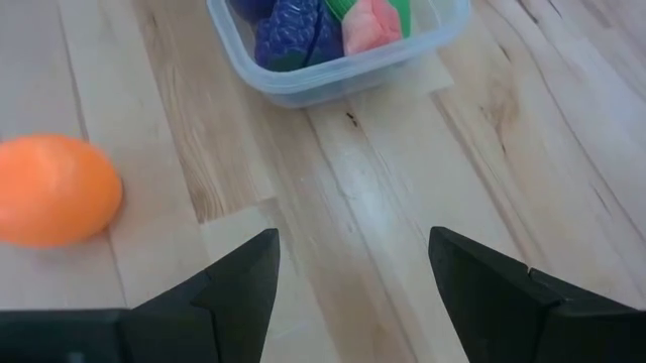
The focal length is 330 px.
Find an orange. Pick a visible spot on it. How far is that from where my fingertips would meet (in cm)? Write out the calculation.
Where the fingertips would meet: at (356, 240), depth ≈ 10.9 cm
Orange: at (56, 190), depth ≈ 13.3 cm
Ahead = object depth - fingertip depth = 13.3 - 10.9 = 2.4 cm
Right of the fingertips ≈ -12.1 cm
Down from the fingertips ≈ -1.6 cm
Distance = √(ahead² + right² + down²) = √(2.4² + (-12.1)² + (-1.6)²) = 12.4 cm
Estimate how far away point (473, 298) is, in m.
0.080
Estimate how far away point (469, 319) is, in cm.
8.2
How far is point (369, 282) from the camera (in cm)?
16.9
